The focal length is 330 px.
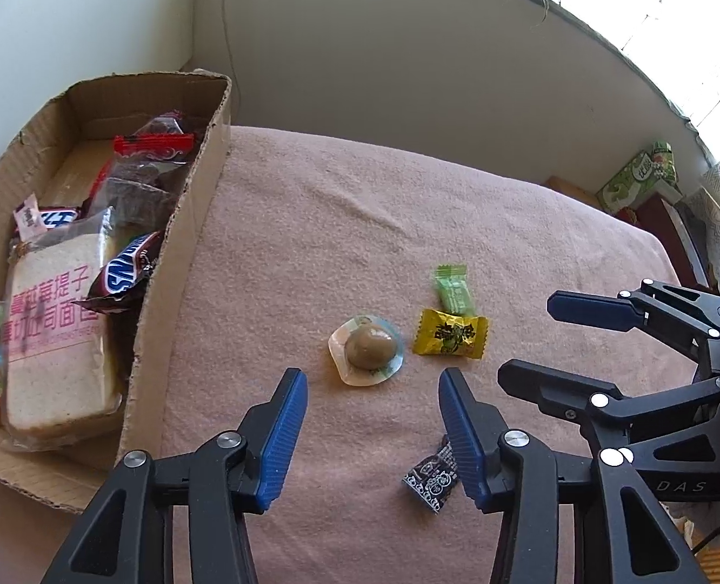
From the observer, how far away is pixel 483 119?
644mm

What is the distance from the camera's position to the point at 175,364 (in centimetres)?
15.7

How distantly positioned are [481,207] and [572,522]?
270 mm

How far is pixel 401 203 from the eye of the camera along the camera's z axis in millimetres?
245

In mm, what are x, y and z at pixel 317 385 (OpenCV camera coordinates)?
(-23, 50, 173)

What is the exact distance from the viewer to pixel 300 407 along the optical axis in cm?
10.9

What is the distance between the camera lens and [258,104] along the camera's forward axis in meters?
0.60

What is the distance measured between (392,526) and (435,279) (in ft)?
0.51

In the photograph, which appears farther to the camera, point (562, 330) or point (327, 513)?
point (562, 330)

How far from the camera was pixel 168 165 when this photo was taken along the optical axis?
168 millimetres

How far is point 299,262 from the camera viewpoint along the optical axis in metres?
0.20

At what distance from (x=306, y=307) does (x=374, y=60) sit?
0.56 meters

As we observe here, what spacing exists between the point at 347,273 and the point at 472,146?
0.67 m

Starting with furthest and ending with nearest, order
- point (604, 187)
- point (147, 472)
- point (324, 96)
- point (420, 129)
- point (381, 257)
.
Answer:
1. point (604, 187)
2. point (420, 129)
3. point (324, 96)
4. point (381, 257)
5. point (147, 472)

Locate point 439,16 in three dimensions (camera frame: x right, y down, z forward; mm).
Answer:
(137, -501, 436)

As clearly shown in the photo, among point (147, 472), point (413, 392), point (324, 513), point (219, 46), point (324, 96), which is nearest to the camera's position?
point (147, 472)

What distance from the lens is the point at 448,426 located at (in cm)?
10.0

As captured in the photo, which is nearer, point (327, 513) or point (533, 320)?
point (327, 513)

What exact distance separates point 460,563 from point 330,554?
0.08 meters

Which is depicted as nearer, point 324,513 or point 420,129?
point 324,513

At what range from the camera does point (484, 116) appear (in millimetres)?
639

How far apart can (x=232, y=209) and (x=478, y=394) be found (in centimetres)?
20.0

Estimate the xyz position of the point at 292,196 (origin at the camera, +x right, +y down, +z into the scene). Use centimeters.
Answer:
(-4.7, -6.6, 22.1)
